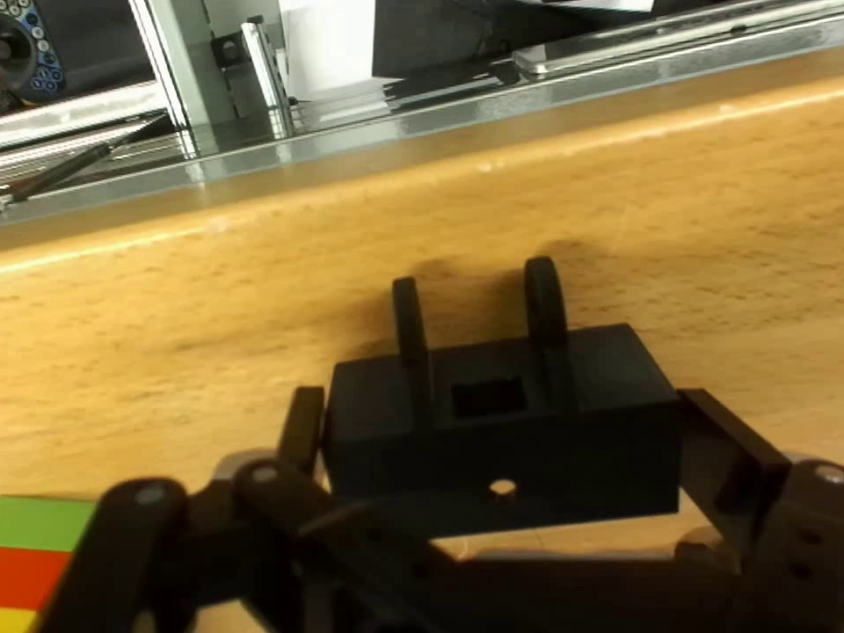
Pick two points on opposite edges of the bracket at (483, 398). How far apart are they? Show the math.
True span ≈ 7.3 cm
Opposite edges: (325, 416), (667, 378)
Span in pixels = √((667 - 325)² + (416 - 378)²) = 344 px
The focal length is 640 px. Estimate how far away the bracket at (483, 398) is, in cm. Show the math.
Distance from the camera = focal length · true span / span in pixels = 640 · 7.3 / 344 = 13.6 cm
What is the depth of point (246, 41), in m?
0.32
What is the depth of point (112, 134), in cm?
38.5
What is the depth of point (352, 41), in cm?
35.3
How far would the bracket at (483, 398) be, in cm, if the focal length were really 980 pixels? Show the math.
Distance from the camera = focal length · true span / span in pixels = 980 · 7.3 / 344 = 20.8 cm
